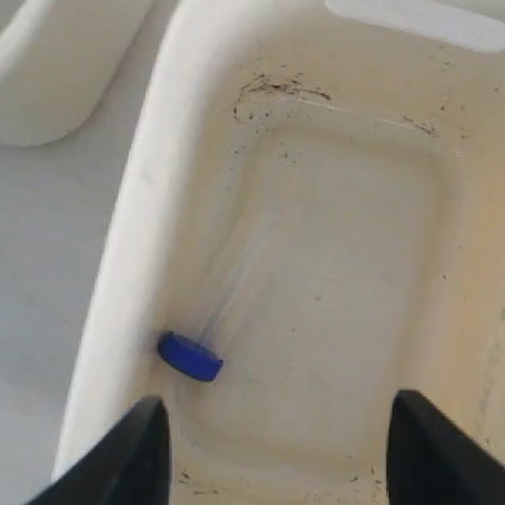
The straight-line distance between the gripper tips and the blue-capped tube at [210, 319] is 8.9 in.
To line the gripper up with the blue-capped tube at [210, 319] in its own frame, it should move 1.4 in to the left and 2.8 in down.
